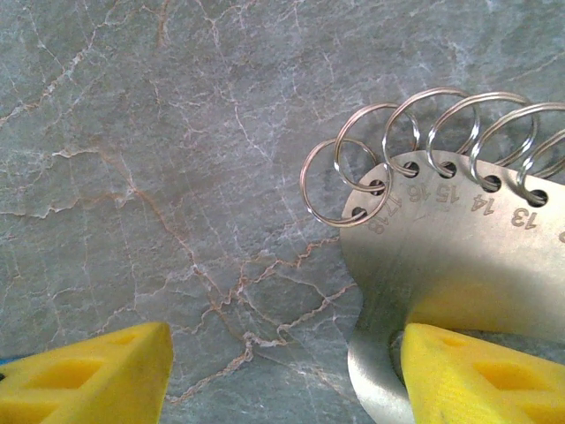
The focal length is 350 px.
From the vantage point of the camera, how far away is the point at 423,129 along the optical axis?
8.8cm

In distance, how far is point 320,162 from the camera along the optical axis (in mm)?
98

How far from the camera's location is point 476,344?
3.00 inches

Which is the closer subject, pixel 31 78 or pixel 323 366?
pixel 323 366

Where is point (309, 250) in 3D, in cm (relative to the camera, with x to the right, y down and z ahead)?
(0.7, 1.2, 10.1)

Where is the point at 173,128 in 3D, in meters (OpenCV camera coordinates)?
(-0.037, -0.027, 0.113)

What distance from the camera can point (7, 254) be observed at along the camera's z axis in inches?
5.75

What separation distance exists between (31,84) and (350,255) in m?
0.138

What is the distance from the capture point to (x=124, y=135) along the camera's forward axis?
0.120 metres

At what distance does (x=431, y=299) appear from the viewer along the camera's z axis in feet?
0.294

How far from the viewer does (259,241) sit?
0.106m

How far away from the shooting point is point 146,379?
7.9 cm

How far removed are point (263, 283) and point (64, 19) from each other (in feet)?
0.395

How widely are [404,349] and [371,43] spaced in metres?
0.082

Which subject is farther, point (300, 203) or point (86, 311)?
point (86, 311)

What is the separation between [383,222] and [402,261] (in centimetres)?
1.1
